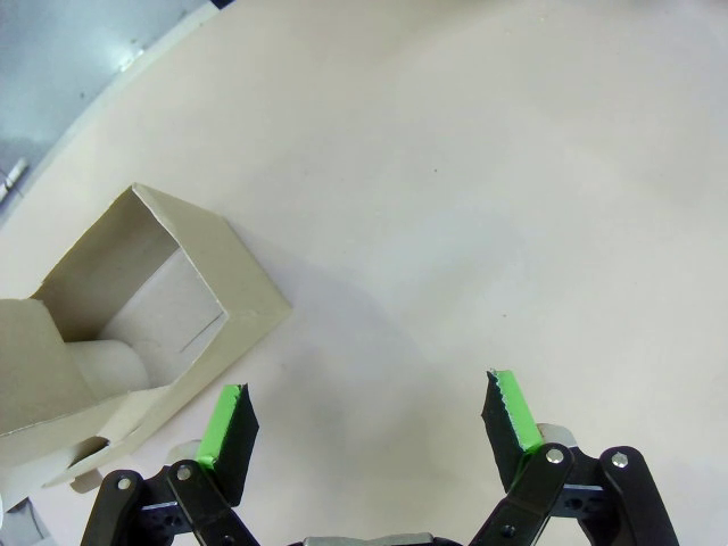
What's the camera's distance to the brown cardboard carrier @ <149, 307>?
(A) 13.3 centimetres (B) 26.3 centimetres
B
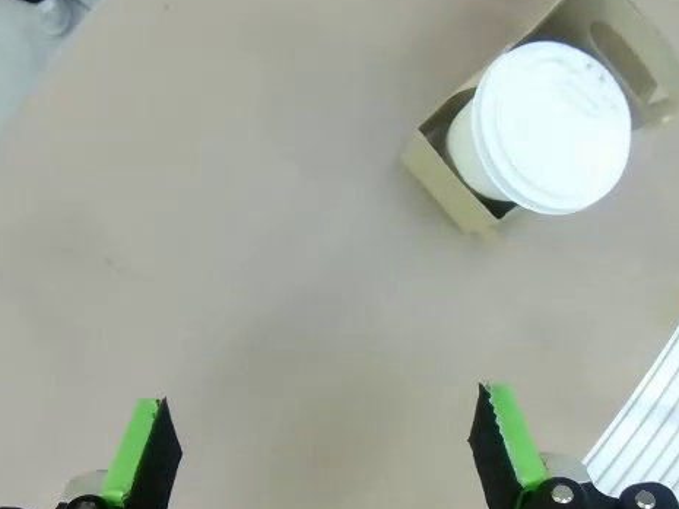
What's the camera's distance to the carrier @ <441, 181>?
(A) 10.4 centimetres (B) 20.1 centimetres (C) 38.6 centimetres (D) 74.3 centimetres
C
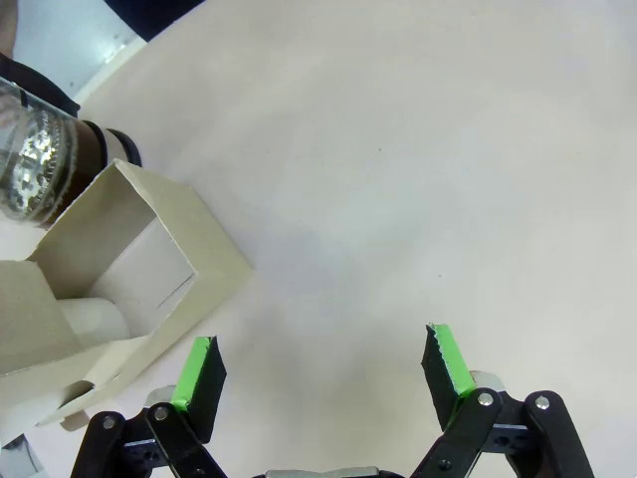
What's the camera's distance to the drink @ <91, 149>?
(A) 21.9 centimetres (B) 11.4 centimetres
A
